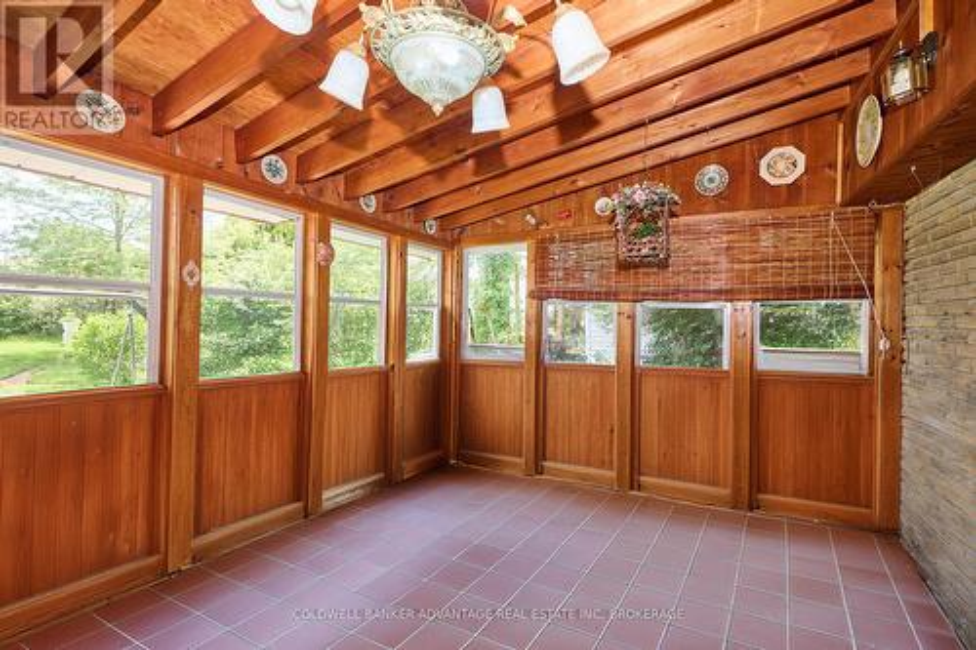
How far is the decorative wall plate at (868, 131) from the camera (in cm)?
270.6
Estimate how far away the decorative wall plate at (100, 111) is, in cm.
233.0
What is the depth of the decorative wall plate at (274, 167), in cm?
314.5
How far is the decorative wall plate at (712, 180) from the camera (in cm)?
373.0
